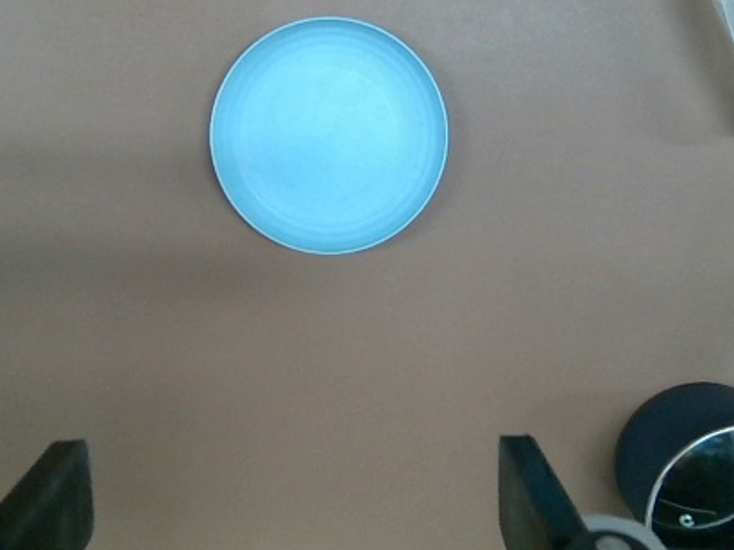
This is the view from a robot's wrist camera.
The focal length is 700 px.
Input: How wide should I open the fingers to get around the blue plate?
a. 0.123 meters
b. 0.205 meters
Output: b
